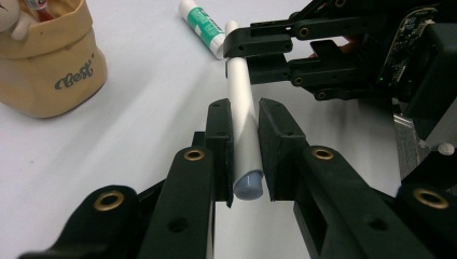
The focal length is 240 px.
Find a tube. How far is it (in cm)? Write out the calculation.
Location: (202, 25)
Edge pixels: (196, 33), (212, 19)
Size in the image = sqrt((212 - 196)^2 + (33 - 19)^2) = 21 px
Real size: about 2.5 cm
Distance from the camera = focal length * real size / size in the image = 240 * 2.5 / 21 = 28.6 cm
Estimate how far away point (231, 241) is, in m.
0.16
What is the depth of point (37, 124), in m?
0.19
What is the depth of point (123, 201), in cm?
6.1
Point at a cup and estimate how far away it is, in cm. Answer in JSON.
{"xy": [49, 69], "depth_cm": 16.2}
